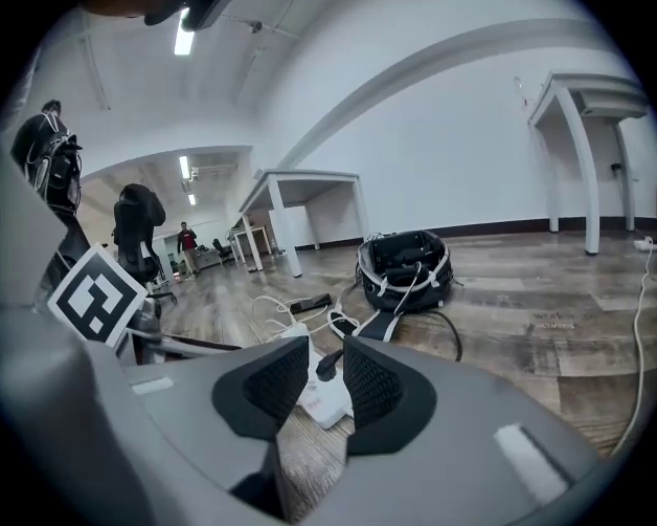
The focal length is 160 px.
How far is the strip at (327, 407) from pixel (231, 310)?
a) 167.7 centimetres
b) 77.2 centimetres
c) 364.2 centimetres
b) 77.2 centimetres
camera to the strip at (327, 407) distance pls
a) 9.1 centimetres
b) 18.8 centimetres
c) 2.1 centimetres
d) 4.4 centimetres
b) 18.8 centimetres
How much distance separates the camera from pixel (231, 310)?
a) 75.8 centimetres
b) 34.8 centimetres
a) 75.8 centimetres
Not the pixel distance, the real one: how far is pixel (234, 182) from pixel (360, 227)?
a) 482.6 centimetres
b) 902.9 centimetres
a) 482.6 centimetres
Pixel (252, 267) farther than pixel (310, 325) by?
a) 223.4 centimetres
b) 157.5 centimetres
b) 157.5 centimetres
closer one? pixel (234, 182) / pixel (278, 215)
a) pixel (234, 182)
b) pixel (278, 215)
b) pixel (278, 215)
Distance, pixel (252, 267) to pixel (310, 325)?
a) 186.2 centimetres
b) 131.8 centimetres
a) 186.2 centimetres
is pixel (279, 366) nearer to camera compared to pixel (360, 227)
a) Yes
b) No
a) Yes
